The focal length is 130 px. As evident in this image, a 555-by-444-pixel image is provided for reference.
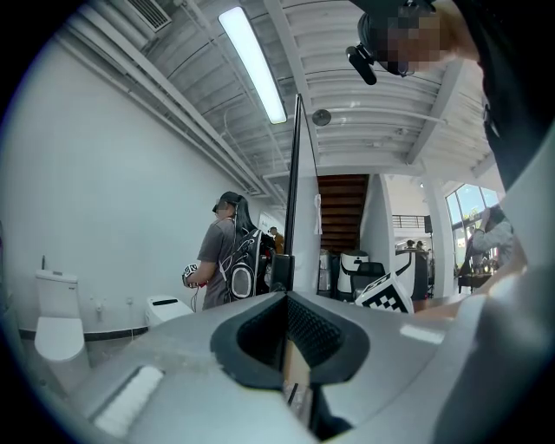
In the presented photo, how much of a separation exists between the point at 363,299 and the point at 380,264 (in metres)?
1.641

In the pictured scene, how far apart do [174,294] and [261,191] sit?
2.684m

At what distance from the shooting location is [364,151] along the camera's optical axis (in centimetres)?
180.0

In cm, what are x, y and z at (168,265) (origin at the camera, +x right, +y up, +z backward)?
(-158.0, -60.3, -148.8)

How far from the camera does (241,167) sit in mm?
2296

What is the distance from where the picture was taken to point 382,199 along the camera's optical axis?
1.856 meters

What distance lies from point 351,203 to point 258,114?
241.1cm

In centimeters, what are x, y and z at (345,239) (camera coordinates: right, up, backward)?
(176.5, -43.6, -327.9)

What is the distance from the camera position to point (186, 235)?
5.919 ft

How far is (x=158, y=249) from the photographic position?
137.2 cm

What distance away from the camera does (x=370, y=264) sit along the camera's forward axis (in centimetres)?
142.7

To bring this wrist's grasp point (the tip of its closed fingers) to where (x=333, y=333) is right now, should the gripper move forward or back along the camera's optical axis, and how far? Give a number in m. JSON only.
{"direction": "back", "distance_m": 0.056}

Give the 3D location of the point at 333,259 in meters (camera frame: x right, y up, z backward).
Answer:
(1.288, -0.870, -2.953)

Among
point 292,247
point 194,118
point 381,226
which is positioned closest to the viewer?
point 292,247

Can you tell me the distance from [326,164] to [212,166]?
208.4cm

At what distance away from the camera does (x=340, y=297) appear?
213.5 centimetres

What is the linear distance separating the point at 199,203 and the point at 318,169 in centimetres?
212.0

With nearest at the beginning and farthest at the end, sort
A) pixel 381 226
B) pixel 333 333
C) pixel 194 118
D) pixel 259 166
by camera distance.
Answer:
pixel 333 333, pixel 194 118, pixel 381 226, pixel 259 166

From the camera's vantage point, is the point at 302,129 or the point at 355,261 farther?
the point at 355,261

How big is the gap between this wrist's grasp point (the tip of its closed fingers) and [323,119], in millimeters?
1597

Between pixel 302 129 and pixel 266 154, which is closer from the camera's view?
pixel 302 129

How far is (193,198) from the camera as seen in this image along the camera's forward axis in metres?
1.919

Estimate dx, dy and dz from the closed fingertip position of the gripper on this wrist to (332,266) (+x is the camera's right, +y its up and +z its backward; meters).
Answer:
(1.174, -0.914, -2.626)

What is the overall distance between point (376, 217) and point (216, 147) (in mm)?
3012

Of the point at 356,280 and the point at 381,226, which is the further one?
the point at 381,226

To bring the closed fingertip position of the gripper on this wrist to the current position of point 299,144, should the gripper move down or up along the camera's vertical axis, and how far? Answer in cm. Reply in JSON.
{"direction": "up", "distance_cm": 25.3}

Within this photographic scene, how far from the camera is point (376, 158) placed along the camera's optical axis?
5.696 ft
